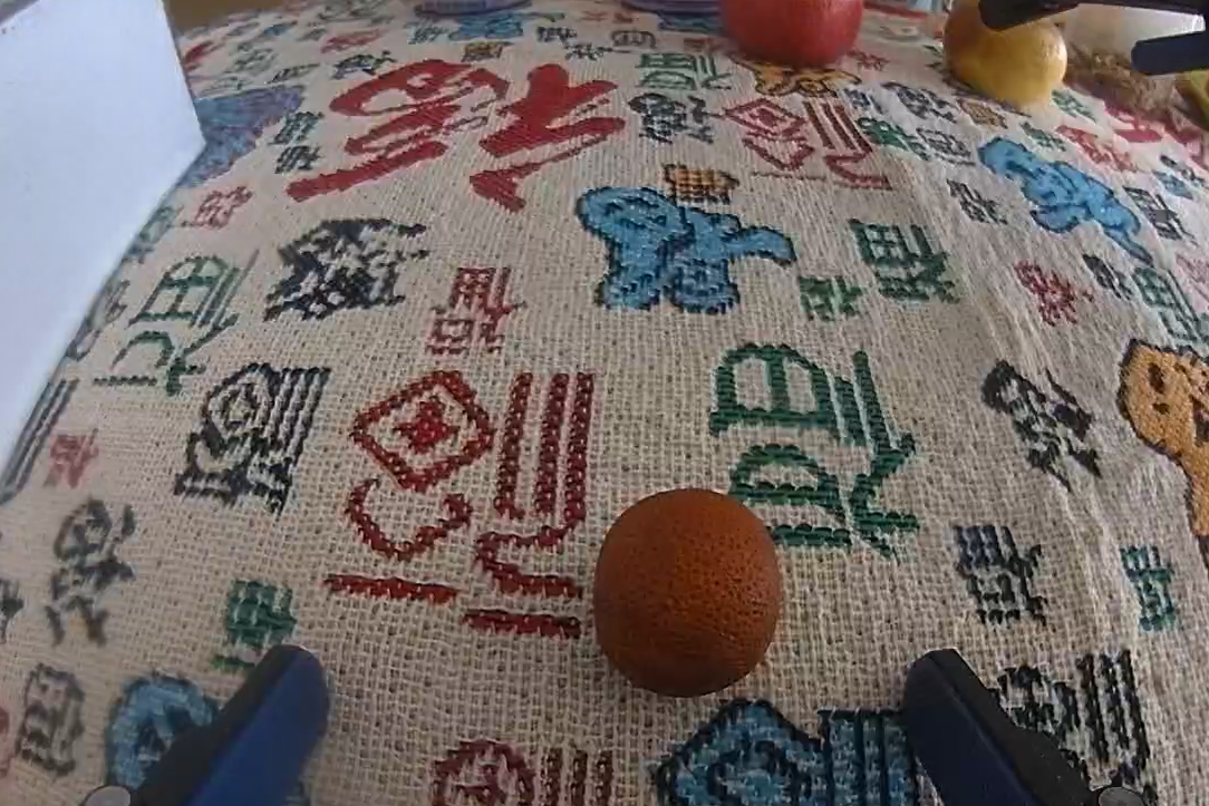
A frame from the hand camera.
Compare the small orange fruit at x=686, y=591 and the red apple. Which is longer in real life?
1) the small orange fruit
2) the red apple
2
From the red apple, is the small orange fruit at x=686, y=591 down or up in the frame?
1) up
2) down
2
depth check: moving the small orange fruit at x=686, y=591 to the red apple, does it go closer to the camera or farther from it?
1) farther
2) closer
1
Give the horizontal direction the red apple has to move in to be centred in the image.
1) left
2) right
1
